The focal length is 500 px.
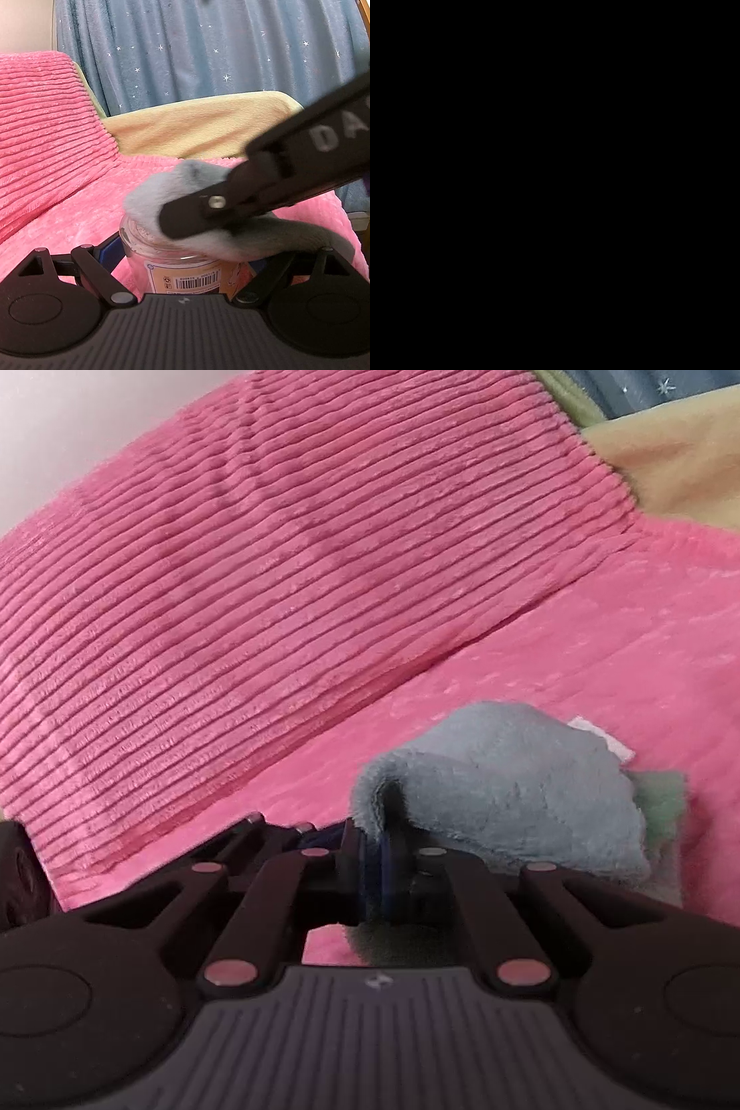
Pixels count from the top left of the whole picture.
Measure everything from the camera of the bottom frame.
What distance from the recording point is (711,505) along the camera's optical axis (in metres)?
0.404

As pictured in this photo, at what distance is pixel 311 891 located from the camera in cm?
9.0

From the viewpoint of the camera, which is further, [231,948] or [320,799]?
[320,799]

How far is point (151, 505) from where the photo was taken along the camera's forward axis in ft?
1.477

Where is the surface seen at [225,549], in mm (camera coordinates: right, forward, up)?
(-149, 464, 192)

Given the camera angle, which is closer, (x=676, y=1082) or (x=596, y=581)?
(x=676, y=1082)

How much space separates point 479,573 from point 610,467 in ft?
0.782

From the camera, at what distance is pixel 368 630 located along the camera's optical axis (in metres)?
0.491

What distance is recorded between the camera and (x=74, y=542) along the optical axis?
44.4cm

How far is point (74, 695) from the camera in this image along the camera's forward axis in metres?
0.466

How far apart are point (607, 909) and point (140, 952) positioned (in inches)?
2.84

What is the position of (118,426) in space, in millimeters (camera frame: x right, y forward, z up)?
(-392, 579, 470)

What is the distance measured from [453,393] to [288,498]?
0.233 meters

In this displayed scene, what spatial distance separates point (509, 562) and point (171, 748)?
40.7 cm

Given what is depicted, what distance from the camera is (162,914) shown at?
0.070 m

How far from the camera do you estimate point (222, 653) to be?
481 millimetres

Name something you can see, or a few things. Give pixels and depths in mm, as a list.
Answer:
- pink ribbed blanket (255,562): 470 mm
- grey cloth (510,796): 122 mm

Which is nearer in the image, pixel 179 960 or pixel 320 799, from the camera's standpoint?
pixel 179 960
